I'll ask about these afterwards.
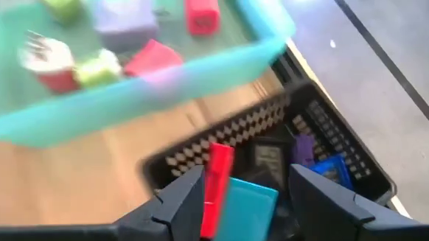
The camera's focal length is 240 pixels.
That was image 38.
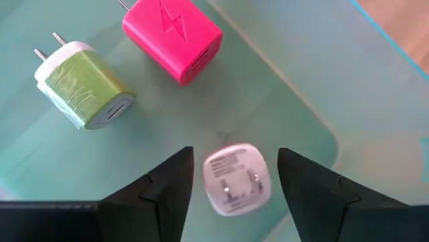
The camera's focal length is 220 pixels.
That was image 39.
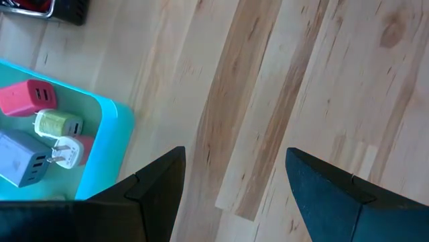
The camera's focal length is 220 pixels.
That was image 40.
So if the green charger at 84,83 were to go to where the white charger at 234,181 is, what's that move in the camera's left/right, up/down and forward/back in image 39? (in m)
0.075 metres right, 0.047 metres down, 0.004 metres back

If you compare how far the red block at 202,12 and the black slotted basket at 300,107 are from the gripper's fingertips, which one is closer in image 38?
the black slotted basket

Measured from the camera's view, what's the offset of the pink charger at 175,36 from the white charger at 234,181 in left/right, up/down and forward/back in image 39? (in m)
0.029 metres left, 0.071 metres up, 0.005 metres forward

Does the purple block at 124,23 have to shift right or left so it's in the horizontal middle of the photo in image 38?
right

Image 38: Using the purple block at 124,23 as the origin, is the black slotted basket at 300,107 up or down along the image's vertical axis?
down

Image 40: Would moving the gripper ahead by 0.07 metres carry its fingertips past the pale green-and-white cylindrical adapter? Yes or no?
no

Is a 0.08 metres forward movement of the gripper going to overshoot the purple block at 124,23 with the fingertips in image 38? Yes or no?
no

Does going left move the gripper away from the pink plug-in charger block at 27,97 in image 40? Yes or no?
no

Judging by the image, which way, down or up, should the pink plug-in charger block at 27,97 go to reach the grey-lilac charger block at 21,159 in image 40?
down

